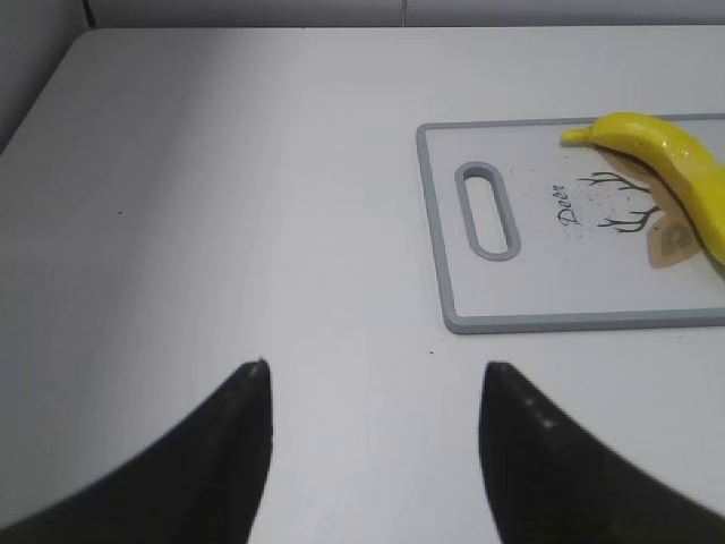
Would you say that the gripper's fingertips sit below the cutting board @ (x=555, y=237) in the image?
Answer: Yes.
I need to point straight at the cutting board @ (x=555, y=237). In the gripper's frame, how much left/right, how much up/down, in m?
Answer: The gripper should go 0.146 metres right and 0.068 metres down.
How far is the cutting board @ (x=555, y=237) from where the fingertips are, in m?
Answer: About 0.356 metres from the cutting board @ (x=555, y=237).
